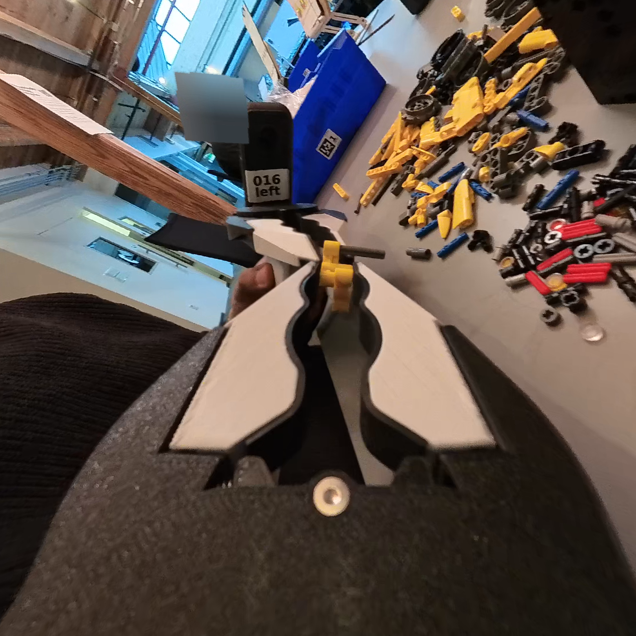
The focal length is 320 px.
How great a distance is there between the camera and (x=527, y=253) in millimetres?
156

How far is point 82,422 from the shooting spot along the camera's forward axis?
0.786 feet

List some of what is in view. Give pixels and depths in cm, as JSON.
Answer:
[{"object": "yellow assembly", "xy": [333, 275], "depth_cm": 14.6}, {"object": "axle", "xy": [365, 253], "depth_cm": 18.0}]

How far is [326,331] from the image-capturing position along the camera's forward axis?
326mm

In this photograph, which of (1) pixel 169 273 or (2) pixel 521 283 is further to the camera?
(1) pixel 169 273

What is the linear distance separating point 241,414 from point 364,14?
5325 mm

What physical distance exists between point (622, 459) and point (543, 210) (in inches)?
4.84

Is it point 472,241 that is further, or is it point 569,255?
point 472,241

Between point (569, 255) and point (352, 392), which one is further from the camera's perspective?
point (352, 392)

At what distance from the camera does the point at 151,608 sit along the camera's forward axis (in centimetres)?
4.5

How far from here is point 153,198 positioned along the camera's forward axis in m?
1.85

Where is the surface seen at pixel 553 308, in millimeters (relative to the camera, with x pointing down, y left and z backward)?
(-5, -108, -137)

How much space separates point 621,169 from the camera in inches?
5.13

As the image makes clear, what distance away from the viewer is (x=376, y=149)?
0.42 m

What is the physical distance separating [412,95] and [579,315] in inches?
13.63

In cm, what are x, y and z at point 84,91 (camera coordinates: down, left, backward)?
(-334.6, 337.7, -466.1)

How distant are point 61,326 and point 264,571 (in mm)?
344

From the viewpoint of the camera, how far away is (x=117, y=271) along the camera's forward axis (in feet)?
13.69
